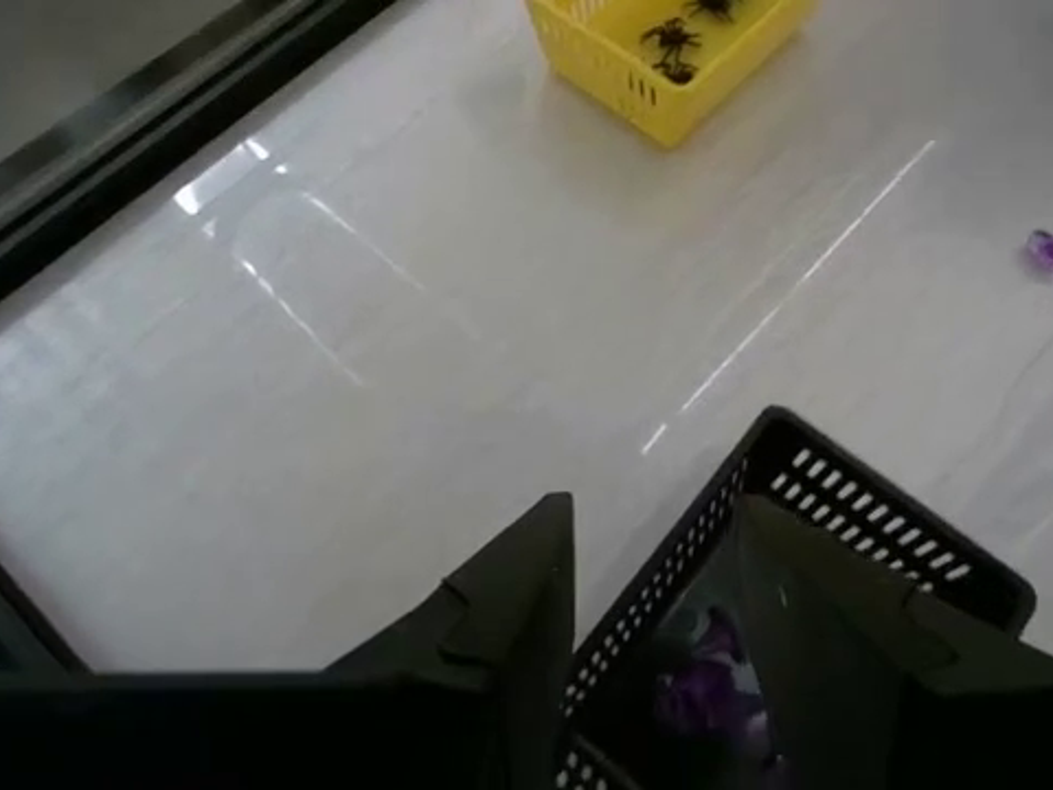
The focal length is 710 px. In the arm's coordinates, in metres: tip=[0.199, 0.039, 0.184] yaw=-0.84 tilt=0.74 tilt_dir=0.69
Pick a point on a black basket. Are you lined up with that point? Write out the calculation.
Black basket: at (788, 464)
Spot straight below the gripper: (610, 614)
Error right in the image: about 0.071 m
Error up in the image: about 0.058 m
Image right, in the arm's axes = (cos(yaw), sin(yaw)) = (cos(-0.84), sin(-0.84)) = (0.667, -0.745)
Image up, in the arm's axes = (-sin(yaw), cos(yaw)) = (0.745, 0.667)
Move = error right * image right + error up * image up = 0.071 * (0.667, -0.745) + 0.058 * (0.745, 0.667) = (0.091, -0.014) m
Goal = tip + move = (0.199, 0.039) + (0.091, -0.014) = (0.290, 0.025) m
Length of the move = sqrt(0.091^2 + (-0.014)^2) = 0.092 m
Lined up (within 0.02 m)? 0.092 >= 0.02, so no
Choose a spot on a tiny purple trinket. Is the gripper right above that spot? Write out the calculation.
Tiny purple trinket: at (1051, 251)
Spot straight below the gripper: (610, 614)
Error right in the image: about 0.221 m
Error up in the image: about 0.176 m
Image right, in the arm's axes = (cos(yaw), sin(yaw)) = (cos(-0.84), sin(-0.84)) = (0.667, -0.745)
Image up, in the arm's axes = (-sin(yaw), cos(yaw)) = (0.745, 0.667)
Move = error right * image right + error up * image up = 0.221 * (0.667, -0.745) + 0.176 * (0.745, 0.667) = (0.279, -0.047) m
Goal = tip + move = (0.199, 0.039) + (0.279, -0.047) = (0.478, -0.008) m
Length of the move = sqrt(0.279^2 + (-0.047)^2) = 0.283 m
Lined up (within 0.02 m)? 0.283 >= 0.02, so no
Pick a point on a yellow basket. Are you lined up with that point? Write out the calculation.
Yellow basket: at (626, 95)
Spot straight below the gripper: (610, 614)
Error right in the image: about 0.011 m
Error up in the image: about 0.247 m
Image right, in the arm's axes = (cos(yaw), sin(yaw)) = (cos(-0.84), sin(-0.84)) = (0.667, -0.745)
Image up, in the arm's axes = (-sin(yaw), cos(yaw)) = (0.745, 0.667)
Move = error right * image right + error up * image up = 0.011 * (0.667, -0.745) + 0.247 * (0.745, 0.667) = (0.191, 0.157) m
Goal = tip + move = (0.199, 0.039) + (0.191, 0.157) = (0.390, 0.196) m
Length of the move = sqrt(0.191^2 + 0.157^2) = 0.247 m
Lined up (within 0.02 m)? 0.247 >= 0.02, so no
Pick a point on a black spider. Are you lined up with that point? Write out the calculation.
Black spider: at (670, 34)
Spot straight below the gripper: (610, 614)
Error right in the image: about 0.038 m
Error up in the image: about 0.314 m
Image right, in the arm's axes = (cos(yaw), sin(yaw)) = (cos(-0.84), sin(-0.84)) = (0.667, -0.745)
Image up, in the arm's axes = (-sin(yaw), cos(yaw)) = (0.745, 0.667)
Move = error right * image right + error up * image up = 0.038 * (0.667, -0.745) + 0.314 * (0.745, 0.667) = (0.259, 0.181) m
Goal = tip + move = (0.199, 0.039) + (0.259, 0.181) = (0.458, 0.220) m
Length of the move = sqrt(0.259^2 + 0.181^2) = 0.316 m
Lined up (within 0.02 m)? 0.316 >= 0.02, so no
